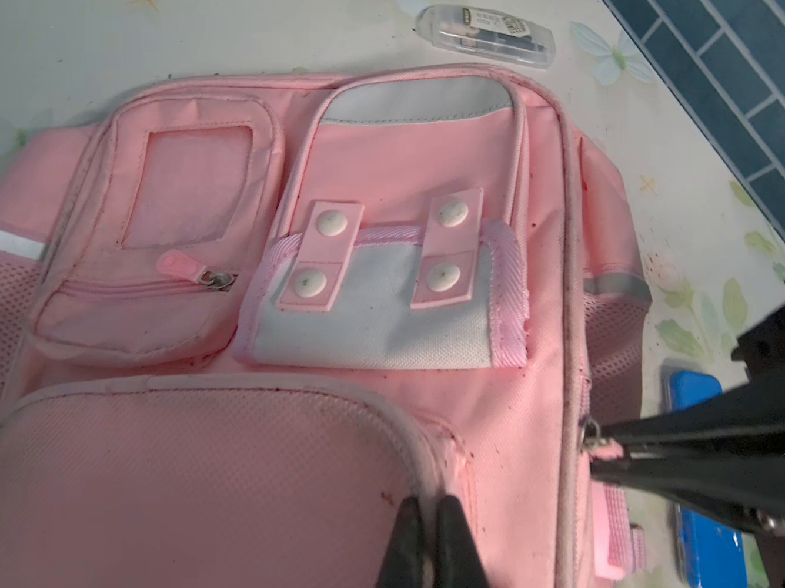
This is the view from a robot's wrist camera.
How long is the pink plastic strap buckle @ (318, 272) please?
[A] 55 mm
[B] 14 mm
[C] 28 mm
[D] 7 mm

A

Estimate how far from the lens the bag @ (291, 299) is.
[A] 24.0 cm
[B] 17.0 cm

B

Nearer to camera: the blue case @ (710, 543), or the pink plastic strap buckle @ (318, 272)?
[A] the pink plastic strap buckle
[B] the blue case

A

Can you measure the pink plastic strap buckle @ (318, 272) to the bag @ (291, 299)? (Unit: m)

0.016 m.

